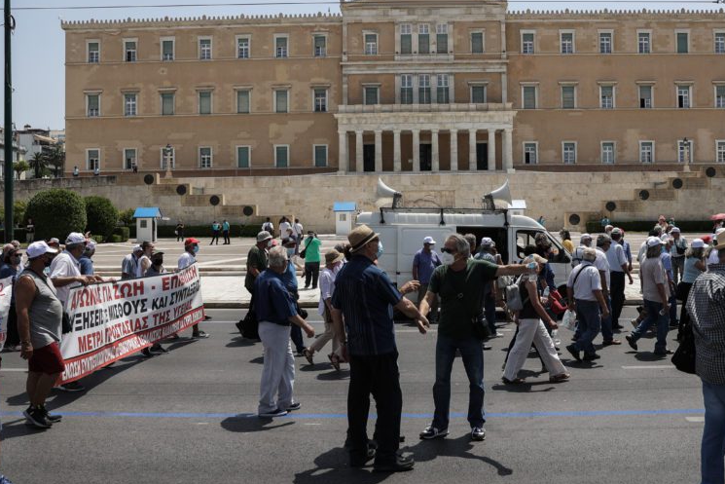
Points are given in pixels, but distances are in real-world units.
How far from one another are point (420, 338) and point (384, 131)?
4951cm

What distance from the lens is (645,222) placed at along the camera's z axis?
47609 millimetres

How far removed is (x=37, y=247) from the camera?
312 inches

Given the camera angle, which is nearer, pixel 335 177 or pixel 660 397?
pixel 660 397

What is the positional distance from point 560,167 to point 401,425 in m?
57.1

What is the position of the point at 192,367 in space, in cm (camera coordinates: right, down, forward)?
(-217, 160, 1095)

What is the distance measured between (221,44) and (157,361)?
55920 mm

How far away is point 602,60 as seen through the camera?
62.2m

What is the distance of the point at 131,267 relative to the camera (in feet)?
46.0

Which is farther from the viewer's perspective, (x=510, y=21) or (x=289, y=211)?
(x=510, y=21)

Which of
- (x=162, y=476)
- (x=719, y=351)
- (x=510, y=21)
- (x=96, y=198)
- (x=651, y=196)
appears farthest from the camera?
(x=510, y=21)

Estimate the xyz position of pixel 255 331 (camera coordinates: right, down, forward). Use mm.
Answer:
(-1632, 1368, 13080)

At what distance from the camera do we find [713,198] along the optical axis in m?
49.9

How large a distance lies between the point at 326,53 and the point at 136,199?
19.4 m

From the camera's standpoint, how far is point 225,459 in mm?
6677

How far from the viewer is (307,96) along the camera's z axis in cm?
6389

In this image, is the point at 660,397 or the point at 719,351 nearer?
the point at 719,351

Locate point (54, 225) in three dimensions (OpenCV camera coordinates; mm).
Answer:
(-12829, -699, 36000)

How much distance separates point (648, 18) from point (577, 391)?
58835 mm

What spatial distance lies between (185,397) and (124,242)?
110ft

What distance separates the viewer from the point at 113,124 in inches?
2588

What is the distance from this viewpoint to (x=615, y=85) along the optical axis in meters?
62.3

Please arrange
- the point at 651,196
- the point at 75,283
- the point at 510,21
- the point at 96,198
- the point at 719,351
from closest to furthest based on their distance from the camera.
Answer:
the point at 719,351
the point at 75,283
the point at 96,198
the point at 651,196
the point at 510,21
